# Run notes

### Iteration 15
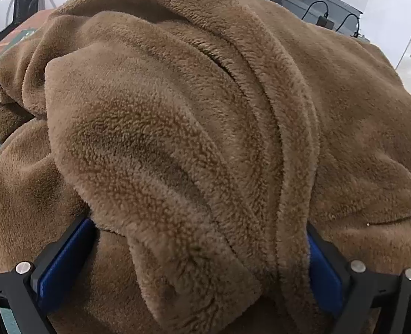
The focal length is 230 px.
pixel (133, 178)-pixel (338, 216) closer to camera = pixel (133, 178)
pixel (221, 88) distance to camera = 79 millimetres
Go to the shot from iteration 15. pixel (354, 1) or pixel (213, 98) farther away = pixel (354, 1)

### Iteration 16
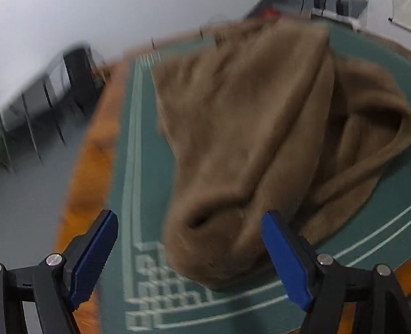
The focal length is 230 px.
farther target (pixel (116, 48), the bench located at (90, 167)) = pixel (116, 48)
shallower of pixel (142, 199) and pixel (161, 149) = pixel (142, 199)
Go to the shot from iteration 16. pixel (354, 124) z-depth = 260 millimetres
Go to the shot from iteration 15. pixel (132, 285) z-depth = 79 millimetres

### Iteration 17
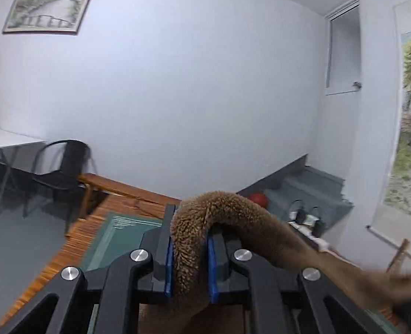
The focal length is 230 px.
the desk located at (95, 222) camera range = 674 millimetres

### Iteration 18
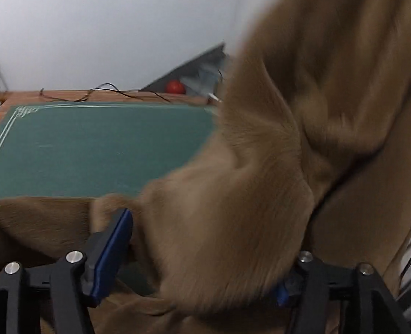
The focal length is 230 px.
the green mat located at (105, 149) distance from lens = 460 millimetres
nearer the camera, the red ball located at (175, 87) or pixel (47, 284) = pixel (47, 284)
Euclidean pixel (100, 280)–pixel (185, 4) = 2433 millimetres

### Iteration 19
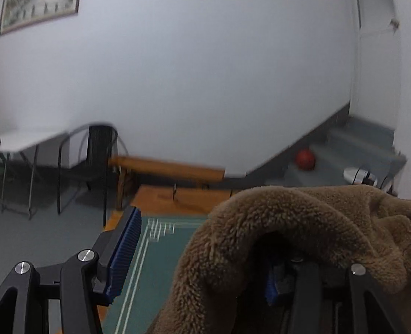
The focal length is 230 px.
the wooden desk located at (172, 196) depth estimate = 744 millimetres
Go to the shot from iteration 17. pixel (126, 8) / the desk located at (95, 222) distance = 2272 millimetres
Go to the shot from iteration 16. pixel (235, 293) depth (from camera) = 170 millimetres
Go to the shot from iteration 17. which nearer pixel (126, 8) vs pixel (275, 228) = pixel (275, 228)
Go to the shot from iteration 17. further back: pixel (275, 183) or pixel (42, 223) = pixel (275, 183)
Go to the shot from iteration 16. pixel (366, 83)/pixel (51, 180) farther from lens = pixel (51, 180)
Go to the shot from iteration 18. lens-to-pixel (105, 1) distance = 1473 millimetres
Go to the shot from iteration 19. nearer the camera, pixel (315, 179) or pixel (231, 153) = pixel (315, 179)
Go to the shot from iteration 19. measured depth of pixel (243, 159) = 2154 millimetres
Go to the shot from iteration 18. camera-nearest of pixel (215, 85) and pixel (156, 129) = pixel (156, 129)
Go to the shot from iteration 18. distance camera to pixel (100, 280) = 70 millimetres
